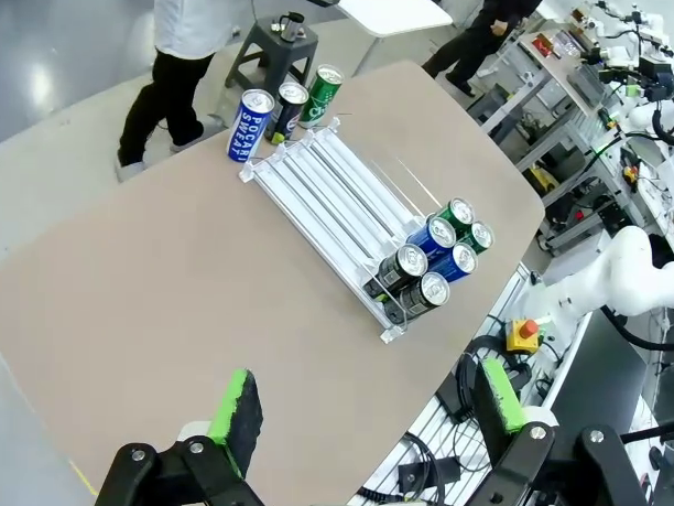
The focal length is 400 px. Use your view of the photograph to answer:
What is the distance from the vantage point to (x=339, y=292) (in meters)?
0.65

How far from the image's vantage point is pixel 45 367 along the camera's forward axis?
0.42 m

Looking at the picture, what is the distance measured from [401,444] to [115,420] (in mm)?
540

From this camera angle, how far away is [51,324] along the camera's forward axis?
0.45 metres

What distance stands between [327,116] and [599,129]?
1845 millimetres

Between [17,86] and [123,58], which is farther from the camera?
[123,58]

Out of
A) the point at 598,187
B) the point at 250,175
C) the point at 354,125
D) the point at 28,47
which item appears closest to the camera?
the point at 250,175

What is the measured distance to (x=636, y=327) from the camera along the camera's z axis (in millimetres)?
2376

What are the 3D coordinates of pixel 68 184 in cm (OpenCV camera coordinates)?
(-110.6, -28.8, 137.6)

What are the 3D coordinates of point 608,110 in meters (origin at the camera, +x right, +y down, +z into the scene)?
(1.630, -0.863, 1.907)

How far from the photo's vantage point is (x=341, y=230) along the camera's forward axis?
0.69m

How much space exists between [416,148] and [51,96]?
1.76 m

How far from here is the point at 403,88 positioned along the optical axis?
976 mm

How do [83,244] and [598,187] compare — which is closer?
[83,244]

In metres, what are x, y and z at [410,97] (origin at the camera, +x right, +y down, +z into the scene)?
(0.189, -0.402, 0.970)

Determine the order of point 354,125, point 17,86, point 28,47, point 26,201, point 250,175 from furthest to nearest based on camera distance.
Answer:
point 28,47
point 17,86
point 26,201
point 354,125
point 250,175

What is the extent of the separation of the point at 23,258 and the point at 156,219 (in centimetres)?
22.2

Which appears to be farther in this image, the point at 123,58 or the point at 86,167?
the point at 123,58

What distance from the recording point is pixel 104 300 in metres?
0.49

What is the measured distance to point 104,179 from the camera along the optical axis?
1.45 metres

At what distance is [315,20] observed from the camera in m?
2.54

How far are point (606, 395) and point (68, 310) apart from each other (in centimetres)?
129.6

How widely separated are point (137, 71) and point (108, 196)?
161.9 cm
